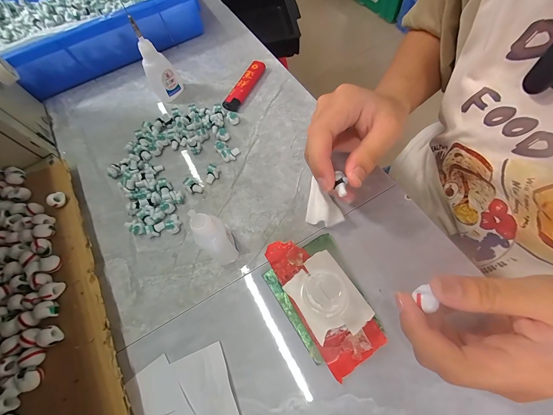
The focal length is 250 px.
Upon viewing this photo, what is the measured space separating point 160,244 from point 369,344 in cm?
19.6

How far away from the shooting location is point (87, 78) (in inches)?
13.61

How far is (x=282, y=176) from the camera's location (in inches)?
9.94

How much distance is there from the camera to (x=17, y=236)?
227 mm

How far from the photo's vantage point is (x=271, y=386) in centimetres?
18.1

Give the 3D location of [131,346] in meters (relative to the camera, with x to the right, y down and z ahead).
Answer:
(-0.117, 0.113, 0.201)

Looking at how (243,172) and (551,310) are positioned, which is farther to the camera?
(243,172)

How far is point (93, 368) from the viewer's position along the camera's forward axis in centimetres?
18.5

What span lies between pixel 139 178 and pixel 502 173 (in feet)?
1.111

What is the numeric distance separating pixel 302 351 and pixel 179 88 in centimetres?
32.1

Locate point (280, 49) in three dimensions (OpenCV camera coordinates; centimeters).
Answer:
(1.0, -42.2, 66.5)

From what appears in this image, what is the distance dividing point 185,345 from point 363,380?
0.136 m

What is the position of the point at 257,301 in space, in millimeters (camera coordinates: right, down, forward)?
(-16, 78, 207)

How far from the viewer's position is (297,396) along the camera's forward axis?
17.7 cm

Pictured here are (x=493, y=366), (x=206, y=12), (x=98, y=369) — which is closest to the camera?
(x=493, y=366)

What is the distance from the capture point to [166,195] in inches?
9.65

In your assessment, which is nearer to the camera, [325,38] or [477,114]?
[477,114]

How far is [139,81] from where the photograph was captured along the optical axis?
13.21 inches

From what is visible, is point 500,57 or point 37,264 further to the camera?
point 37,264

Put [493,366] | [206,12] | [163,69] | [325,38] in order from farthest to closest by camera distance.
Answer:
[325,38] → [206,12] → [163,69] → [493,366]

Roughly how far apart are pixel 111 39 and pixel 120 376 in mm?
376

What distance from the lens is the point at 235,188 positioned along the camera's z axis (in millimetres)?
253

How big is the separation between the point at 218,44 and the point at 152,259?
12.10 inches
